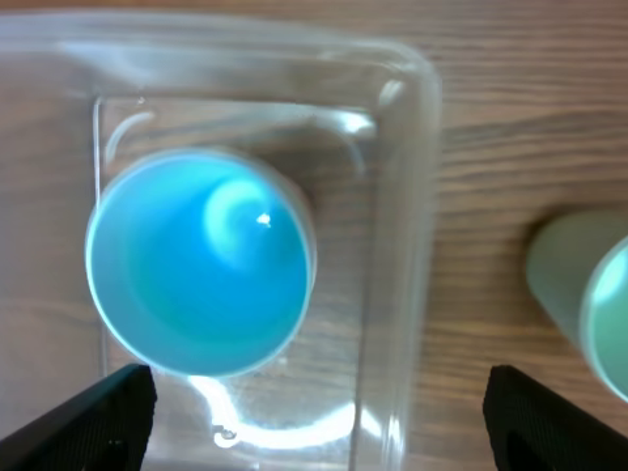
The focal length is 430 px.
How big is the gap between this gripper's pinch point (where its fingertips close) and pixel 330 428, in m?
0.191

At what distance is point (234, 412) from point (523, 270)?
194mm

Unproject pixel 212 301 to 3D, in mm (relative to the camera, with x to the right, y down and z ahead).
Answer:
(-44, 28, 182)

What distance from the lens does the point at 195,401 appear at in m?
0.269

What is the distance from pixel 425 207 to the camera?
233mm

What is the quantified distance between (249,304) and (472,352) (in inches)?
5.55

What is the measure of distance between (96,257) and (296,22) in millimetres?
156

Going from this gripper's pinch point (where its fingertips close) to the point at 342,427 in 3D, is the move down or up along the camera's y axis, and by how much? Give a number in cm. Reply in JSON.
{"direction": "down", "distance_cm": 8.5}

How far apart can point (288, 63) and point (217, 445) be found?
23.8 centimetres

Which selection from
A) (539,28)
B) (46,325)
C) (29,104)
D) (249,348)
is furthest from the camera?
(46,325)

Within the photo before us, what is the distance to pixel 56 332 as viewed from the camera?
10.55 inches

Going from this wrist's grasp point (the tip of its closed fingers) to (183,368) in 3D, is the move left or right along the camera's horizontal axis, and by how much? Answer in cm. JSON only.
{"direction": "left", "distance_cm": 4.4}

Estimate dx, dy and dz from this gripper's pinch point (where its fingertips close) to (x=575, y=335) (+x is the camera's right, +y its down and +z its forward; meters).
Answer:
(0.106, 0.006, 0.076)

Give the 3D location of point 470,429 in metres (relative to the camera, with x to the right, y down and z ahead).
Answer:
(0.095, 0.118, 0.257)

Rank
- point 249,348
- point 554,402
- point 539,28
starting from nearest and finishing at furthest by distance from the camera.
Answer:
point 554,402 < point 249,348 < point 539,28

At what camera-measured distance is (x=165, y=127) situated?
0.771 ft

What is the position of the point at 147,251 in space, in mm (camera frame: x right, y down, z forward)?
(-64, 6, 163)

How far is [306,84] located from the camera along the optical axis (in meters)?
0.224

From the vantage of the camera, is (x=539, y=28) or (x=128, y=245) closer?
(x=128, y=245)

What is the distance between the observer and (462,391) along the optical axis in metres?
0.253

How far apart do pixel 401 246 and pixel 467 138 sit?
0.068 meters

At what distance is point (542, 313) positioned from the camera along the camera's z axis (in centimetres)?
24.0

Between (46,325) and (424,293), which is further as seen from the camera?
(46,325)

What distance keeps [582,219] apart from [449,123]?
0.263ft

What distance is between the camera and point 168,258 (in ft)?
0.576

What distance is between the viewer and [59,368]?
27.3cm

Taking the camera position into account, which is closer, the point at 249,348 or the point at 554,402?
the point at 554,402
